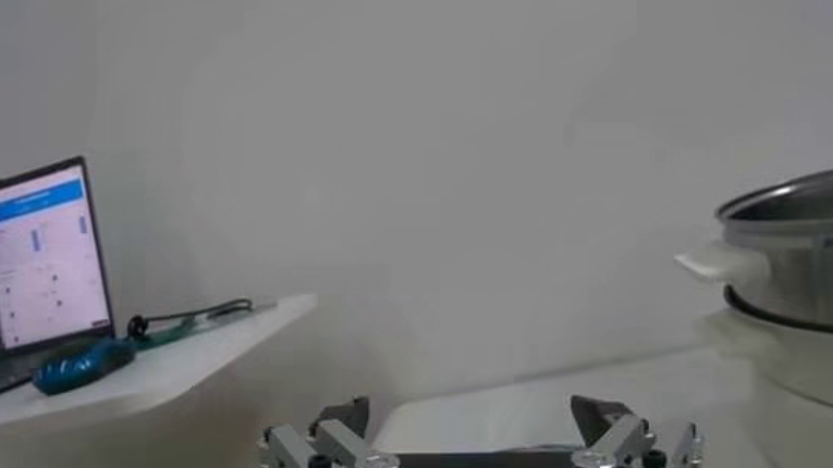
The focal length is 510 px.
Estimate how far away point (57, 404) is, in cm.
39.6
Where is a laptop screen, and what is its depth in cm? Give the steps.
Position in the image: (32, 261)
Endpoints: (13, 178), (43, 342)
Apparent size = √((43 - 13)² + (342 - 178)²) = 167 px
Actual size ≈ 23.5 cm
Depth = focal length × actual size / apparent size = 510 × 23.5 / 167 = 71.8 cm
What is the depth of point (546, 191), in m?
0.71
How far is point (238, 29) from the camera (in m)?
0.73
